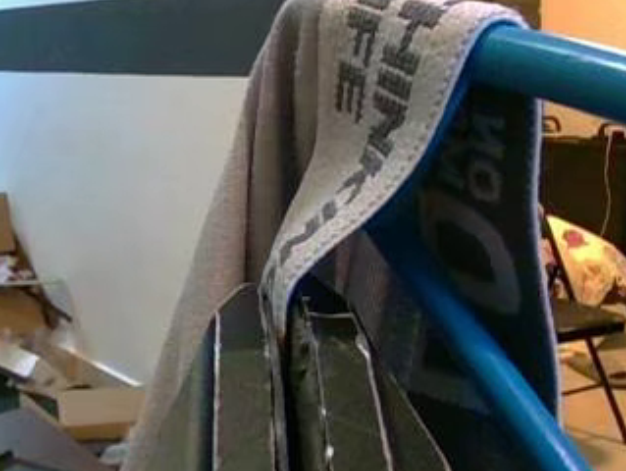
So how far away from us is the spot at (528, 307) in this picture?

3.9 inches

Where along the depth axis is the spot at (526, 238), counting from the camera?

3.8 inches

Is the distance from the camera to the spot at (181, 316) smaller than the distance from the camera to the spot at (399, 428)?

no

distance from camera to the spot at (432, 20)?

3.5 inches

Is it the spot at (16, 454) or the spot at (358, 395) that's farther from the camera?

the spot at (16, 454)

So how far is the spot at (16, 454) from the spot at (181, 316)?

24.3 inches

